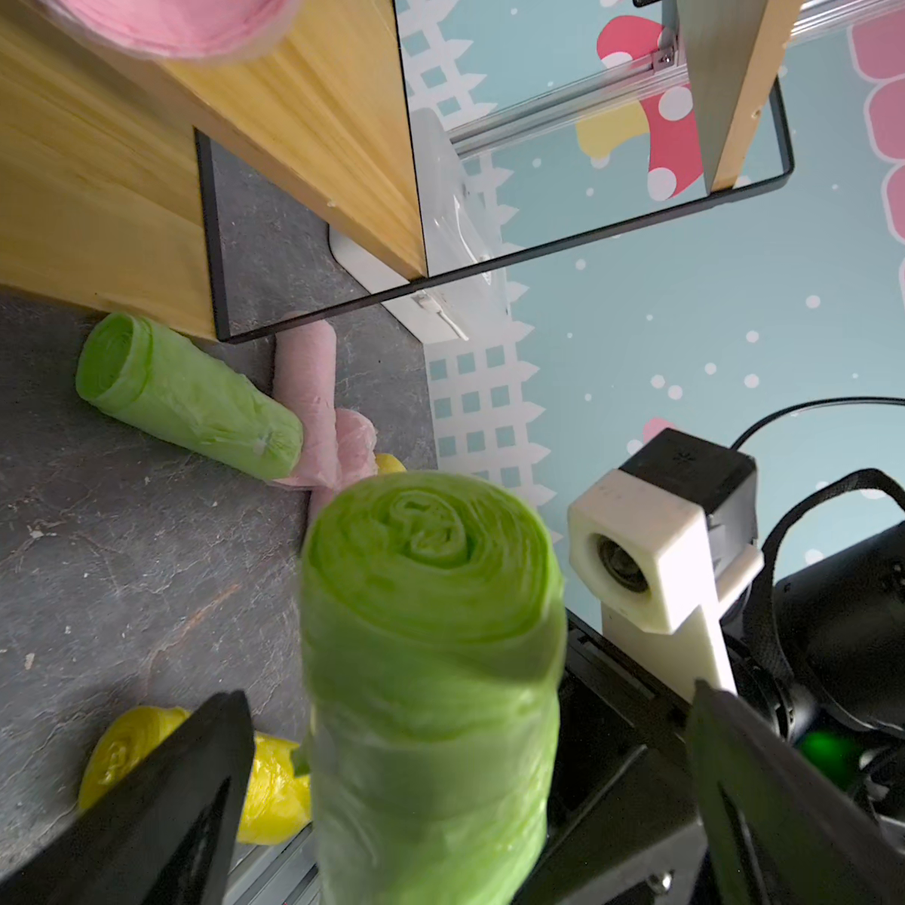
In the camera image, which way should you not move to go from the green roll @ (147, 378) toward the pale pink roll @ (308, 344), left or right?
Left.
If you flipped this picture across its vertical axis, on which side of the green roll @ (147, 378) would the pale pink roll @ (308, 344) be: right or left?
Left.
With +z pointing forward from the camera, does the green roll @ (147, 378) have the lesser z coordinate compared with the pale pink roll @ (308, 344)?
Yes.
